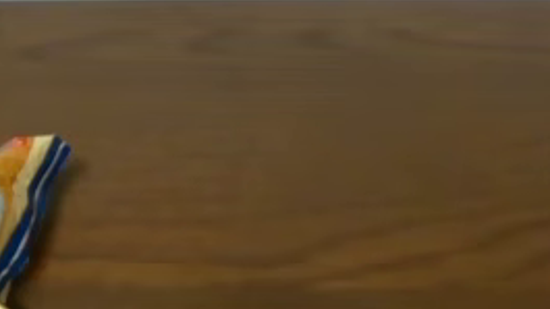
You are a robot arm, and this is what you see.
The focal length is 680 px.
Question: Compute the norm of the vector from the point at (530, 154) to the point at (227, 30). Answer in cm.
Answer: 25.5 cm.

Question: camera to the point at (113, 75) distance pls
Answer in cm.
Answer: 48.6 cm.

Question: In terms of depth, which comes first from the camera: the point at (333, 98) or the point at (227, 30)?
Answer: The point at (333, 98).

